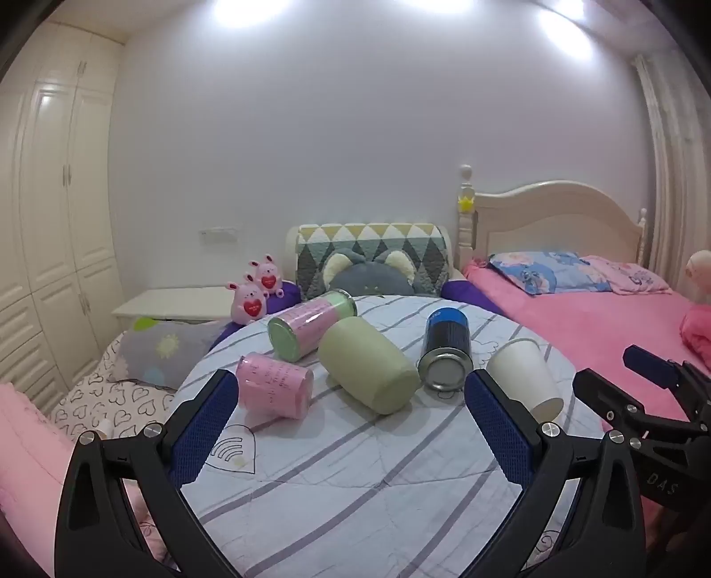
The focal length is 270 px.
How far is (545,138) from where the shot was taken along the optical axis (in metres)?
1.068

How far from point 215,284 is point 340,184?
899 mm

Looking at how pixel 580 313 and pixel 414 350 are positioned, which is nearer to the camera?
pixel 414 350

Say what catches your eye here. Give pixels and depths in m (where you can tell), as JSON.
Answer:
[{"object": "pink cup", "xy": [273, 391], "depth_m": 0.245}, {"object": "pink-and-green tin", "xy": [310, 328], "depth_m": 0.367}, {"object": "white wardrobe", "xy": [54, 200]}, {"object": "blue-capped tin", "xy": [445, 347], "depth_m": 0.286}, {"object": "pale green cup", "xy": [368, 371], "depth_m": 0.267}]

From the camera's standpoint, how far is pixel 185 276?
4.771 feet

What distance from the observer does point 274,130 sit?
3.770 feet

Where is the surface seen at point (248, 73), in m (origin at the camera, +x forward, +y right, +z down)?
(1.019, -0.526, -1.144)

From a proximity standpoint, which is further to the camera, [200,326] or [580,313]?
[200,326]

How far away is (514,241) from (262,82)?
1.571 metres

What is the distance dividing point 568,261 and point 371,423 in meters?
1.488

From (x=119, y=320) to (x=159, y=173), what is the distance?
35.10 inches

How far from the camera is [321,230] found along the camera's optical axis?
1.244 meters

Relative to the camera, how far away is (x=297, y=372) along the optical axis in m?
0.262

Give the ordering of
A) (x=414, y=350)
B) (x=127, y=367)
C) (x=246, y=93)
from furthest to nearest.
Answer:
1. (x=246, y=93)
2. (x=127, y=367)
3. (x=414, y=350)

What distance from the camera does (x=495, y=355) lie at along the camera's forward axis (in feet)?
0.881

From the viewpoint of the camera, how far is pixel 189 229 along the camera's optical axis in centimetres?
134.8

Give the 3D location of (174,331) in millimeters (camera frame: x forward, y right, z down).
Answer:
(988, -744, 169)

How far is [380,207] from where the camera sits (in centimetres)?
128.4
